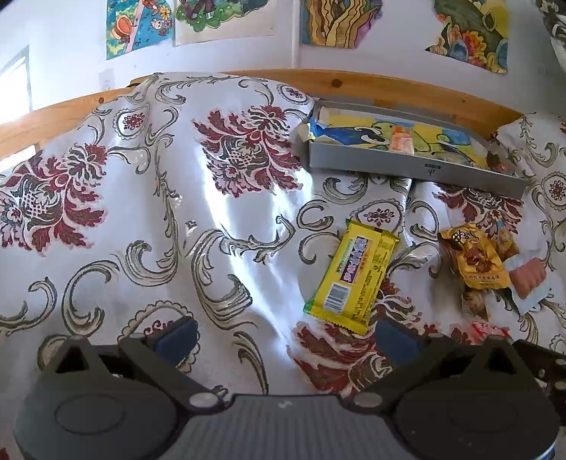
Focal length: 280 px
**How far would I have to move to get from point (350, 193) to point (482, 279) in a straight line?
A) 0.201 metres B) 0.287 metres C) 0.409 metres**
A) 0.201 metres

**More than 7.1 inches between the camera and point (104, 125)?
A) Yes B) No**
A) Yes

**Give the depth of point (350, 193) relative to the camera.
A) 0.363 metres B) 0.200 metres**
A) 0.363 metres

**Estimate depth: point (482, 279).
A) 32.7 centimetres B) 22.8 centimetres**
B) 22.8 centimetres

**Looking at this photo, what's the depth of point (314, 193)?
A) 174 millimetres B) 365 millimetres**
B) 365 millimetres

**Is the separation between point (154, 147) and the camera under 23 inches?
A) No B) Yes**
B) Yes

